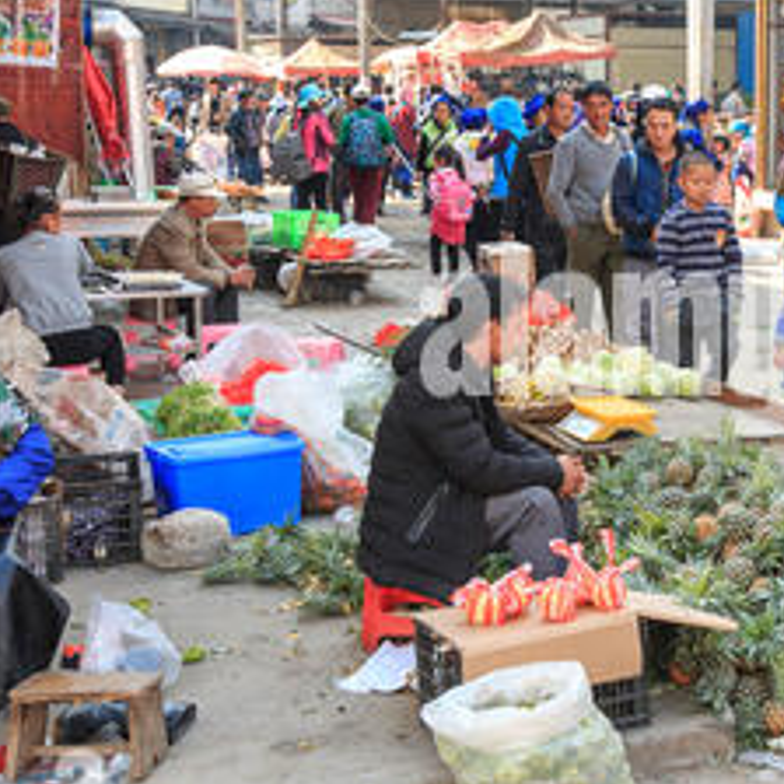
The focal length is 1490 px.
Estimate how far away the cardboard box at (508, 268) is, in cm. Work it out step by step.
Edge pixels: (479, 248), (535, 276)
True size ≈ 30.1 cm
Apparent size = √((535 - 479)² + (276 - 248)²) = 63 px
Distance from the camera = focal length · true size / apparent size = 1490 · 30.1 / 63 = 711.9 cm
